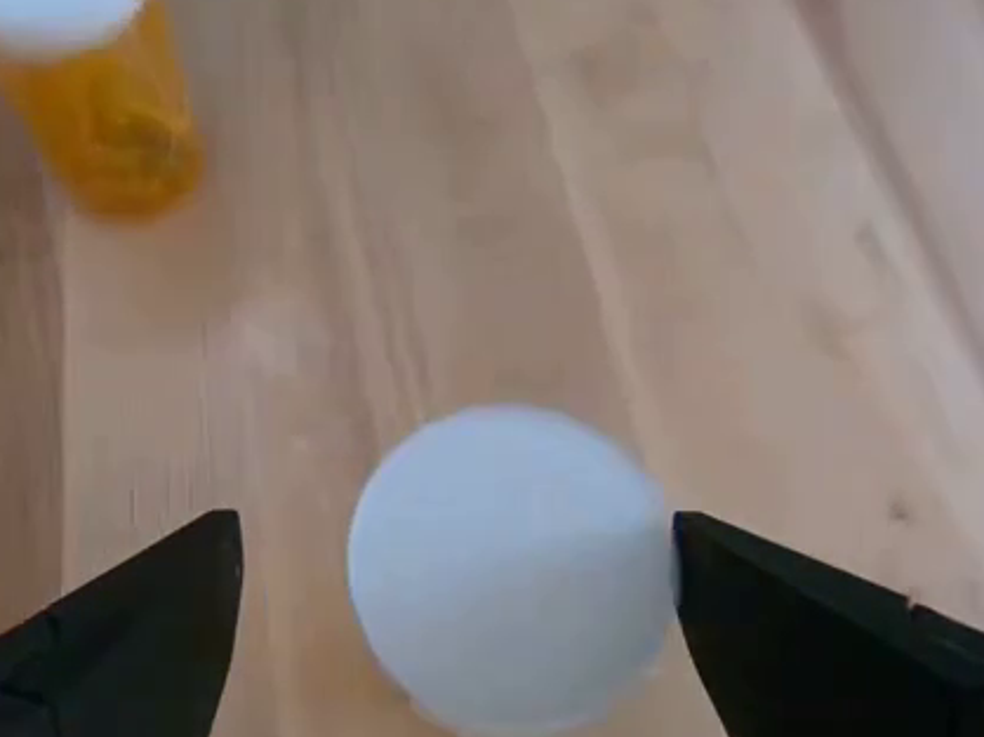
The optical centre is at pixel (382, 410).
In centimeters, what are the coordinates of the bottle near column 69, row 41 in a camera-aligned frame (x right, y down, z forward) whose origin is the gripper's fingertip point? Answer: (-7.4, -9.0, 3.8)
